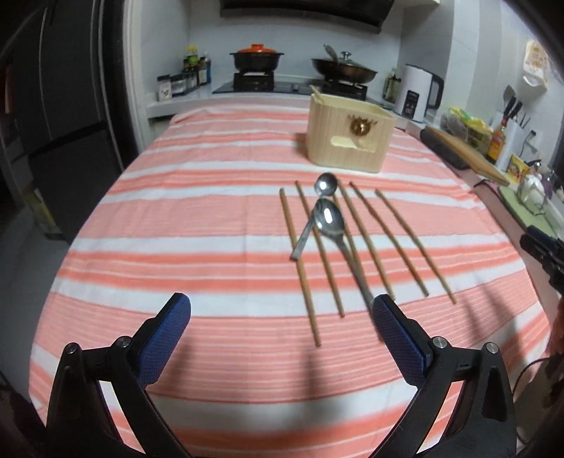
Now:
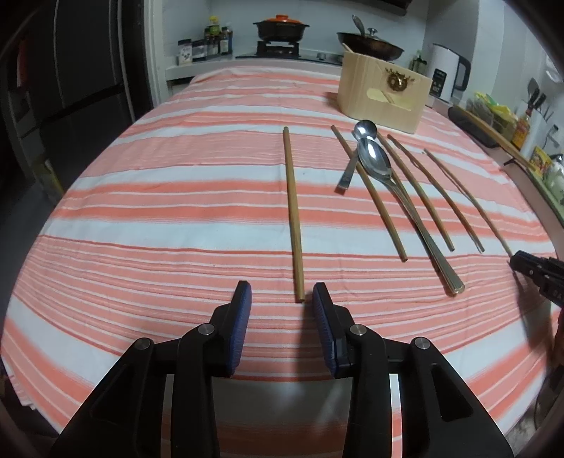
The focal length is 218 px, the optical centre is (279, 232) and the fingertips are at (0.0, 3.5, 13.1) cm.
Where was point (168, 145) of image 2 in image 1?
[153, 211]
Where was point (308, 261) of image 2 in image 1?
[263, 323]
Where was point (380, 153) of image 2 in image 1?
[334, 213]
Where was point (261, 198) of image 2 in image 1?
[230, 270]
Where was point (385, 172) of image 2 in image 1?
[337, 232]
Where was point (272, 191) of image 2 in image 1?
[239, 263]
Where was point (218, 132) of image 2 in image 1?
[194, 197]
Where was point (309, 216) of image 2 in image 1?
[266, 285]
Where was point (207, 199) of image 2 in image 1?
[189, 272]
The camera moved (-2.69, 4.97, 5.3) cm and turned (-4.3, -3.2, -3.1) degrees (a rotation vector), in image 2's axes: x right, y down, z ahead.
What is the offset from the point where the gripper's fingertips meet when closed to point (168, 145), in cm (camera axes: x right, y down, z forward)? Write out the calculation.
Same point in image 1: (153, 211)
Lens distortion: too large to triangulate
Depth by eye ≈ 24.0 cm
Right of the camera ≈ -14.5 cm
Down from the camera ≈ -11.3 cm
From the fingertips = (right, down, depth) - fingertips = (-14.5, -11.3, 24.0) - (0.0, 3.5, 13.1) = (-14.5, -14.8, 10.9) cm
If I closed now, would that point be between the fingertips? no
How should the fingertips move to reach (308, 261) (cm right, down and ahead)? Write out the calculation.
Same point in image 1: (263, 323)
Lens distortion: too large to triangulate
Depth by eye ≈ 14.3 cm
Right of the camera = (x - centre x) × depth / focal length = (308 - 279) × 14.3 / 218 = 1.9 cm
Down from the camera = (y - centre y) × depth / focal length = (261 - 232) × 14.3 / 218 = 1.9 cm
From the fingertips = (right, down, depth) - fingertips = (1.9, 1.9, 14.3) - (0.0, 3.5, 13.1) = (1.9, -1.6, 1.2) cm
If I closed now, would that point be between the fingertips? no
